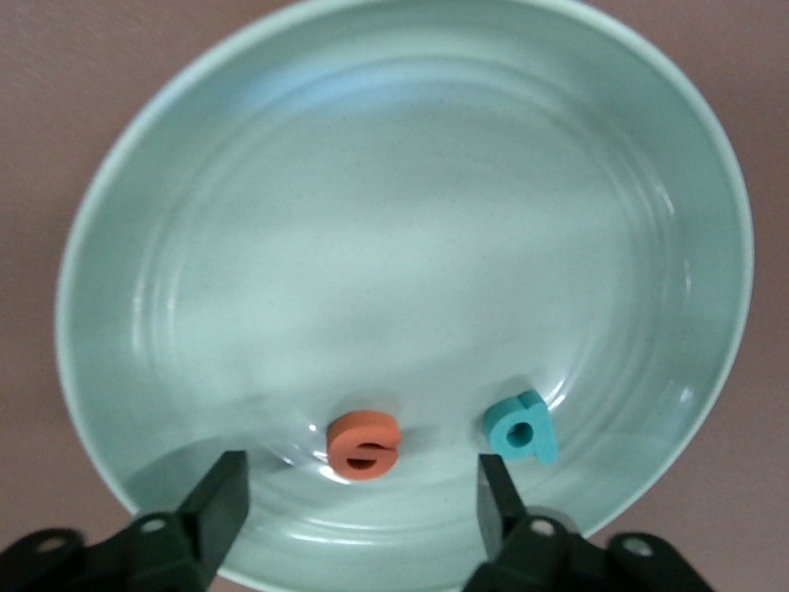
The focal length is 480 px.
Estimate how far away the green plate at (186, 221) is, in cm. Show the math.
Real span ~ 18.9 cm
Edges: (57, 296), (750, 296)
Span in pixels = 750 - 57 = 693 px
Depth = focal length * real span / span in pixels = 480 * 18.9 / 693 = 13.1 cm
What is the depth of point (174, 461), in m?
0.15
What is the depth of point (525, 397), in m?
0.17
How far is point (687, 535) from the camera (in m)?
0.23
